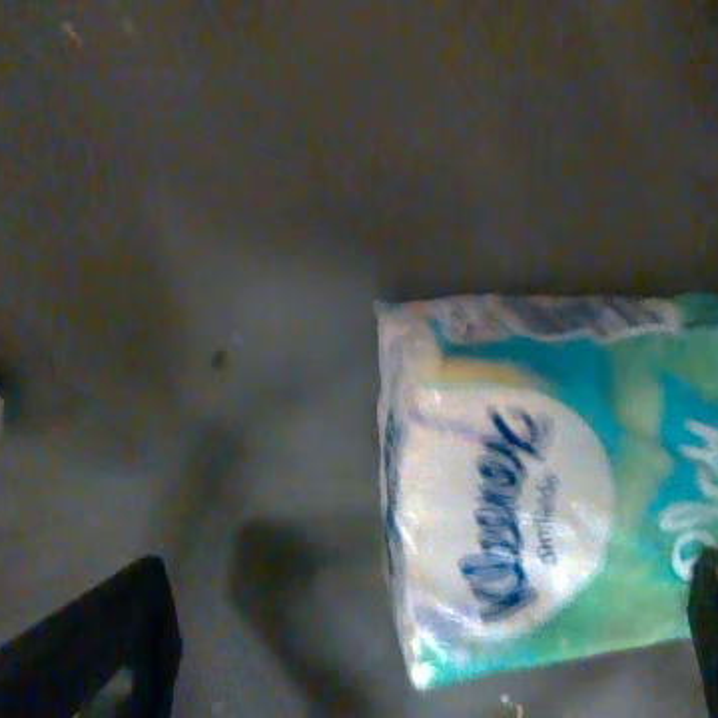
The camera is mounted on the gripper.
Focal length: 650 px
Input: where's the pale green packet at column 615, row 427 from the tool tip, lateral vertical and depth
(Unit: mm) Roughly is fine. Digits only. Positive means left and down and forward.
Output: (-26, -24, 6)
